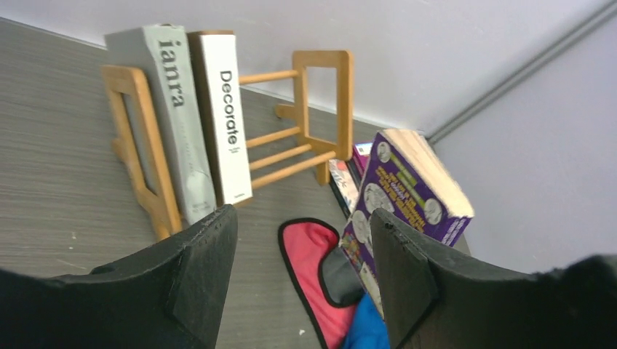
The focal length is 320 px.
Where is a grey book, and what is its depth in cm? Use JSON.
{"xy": [148, 47], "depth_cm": 30.2}
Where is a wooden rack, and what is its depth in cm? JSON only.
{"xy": [125, 78], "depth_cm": 33.7}
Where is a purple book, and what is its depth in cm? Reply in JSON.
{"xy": [414, 189], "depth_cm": 30.3}
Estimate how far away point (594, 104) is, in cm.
65.4
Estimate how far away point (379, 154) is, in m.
0.35
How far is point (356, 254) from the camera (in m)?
0.41
